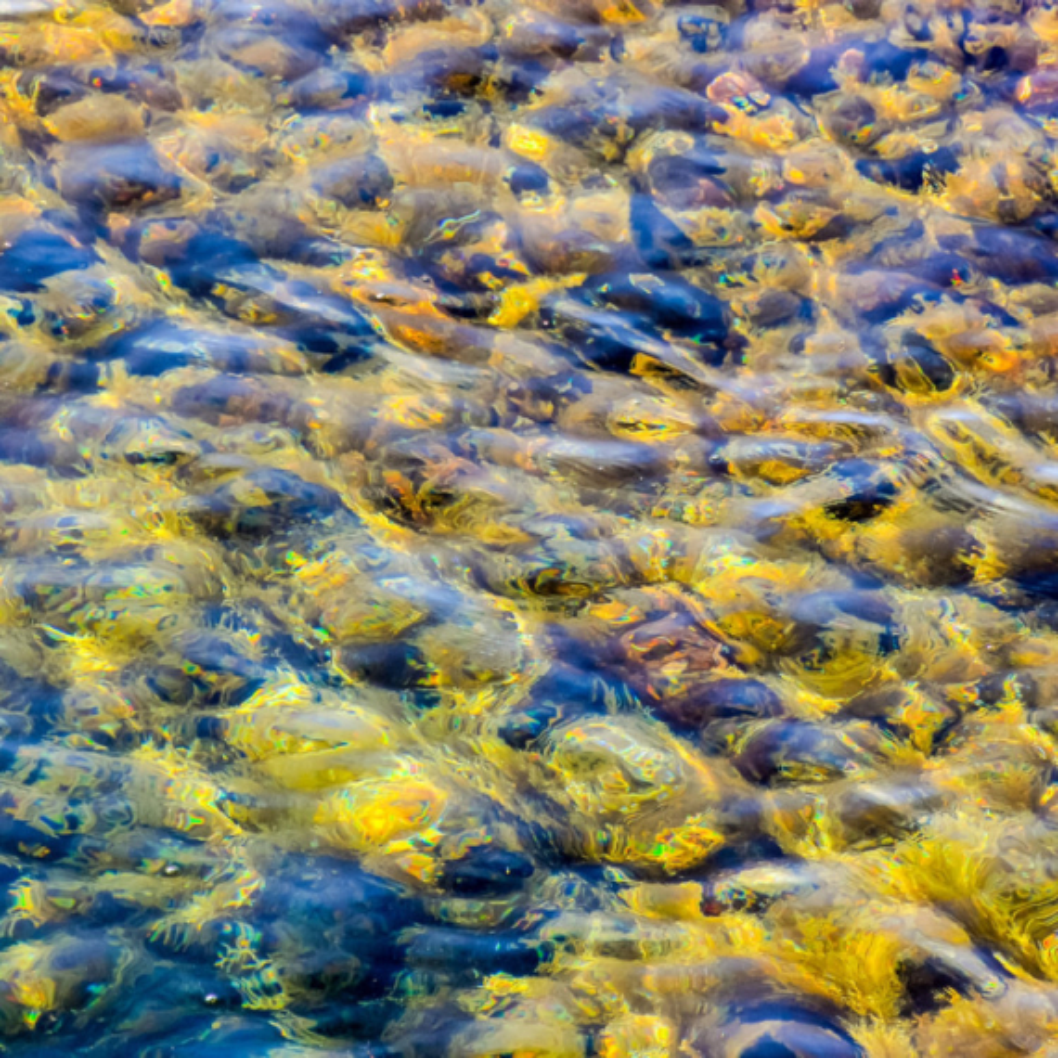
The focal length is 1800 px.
Q: Between the dark stone located at column 474, row 953 and the point at column 934, row 594, which is nearer the lens?
A: the point at column 934, row 594
B: the dark stone located at column 474, row 953
A: B
Q: Please give distance of the point at column 377, row 784 from the dark stone located at column 474, row 953.
A: 0.41 m
B: 0.24 m
A: B
Q: Work out how far the point at column 377, row 784 is from the camera's viewpoint.
A: 2.12 m
B: 0.98 m
C: 4.62 m
D: 0.45 m
A: A
